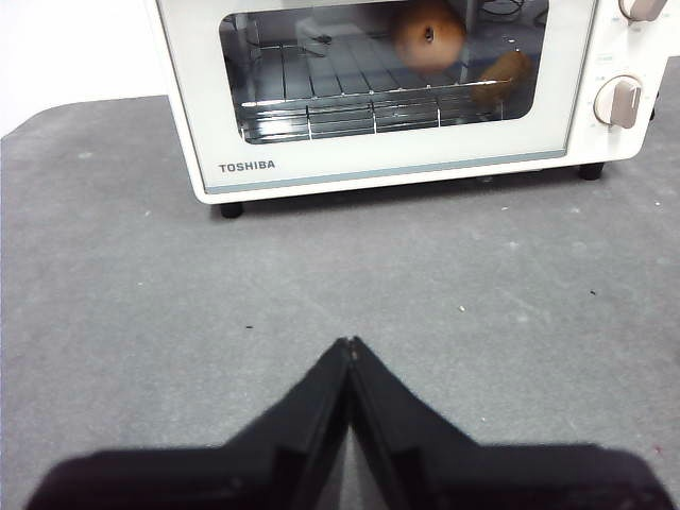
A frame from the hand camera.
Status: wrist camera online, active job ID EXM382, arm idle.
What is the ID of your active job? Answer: Job ID EXM382
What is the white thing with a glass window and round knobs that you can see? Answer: It is a toaster oven.
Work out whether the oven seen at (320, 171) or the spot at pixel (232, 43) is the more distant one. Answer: oven seen at (320, 171)
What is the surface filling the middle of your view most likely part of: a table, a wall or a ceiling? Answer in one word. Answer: Table
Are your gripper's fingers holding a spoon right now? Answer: No, there is no spoon in my gripper.
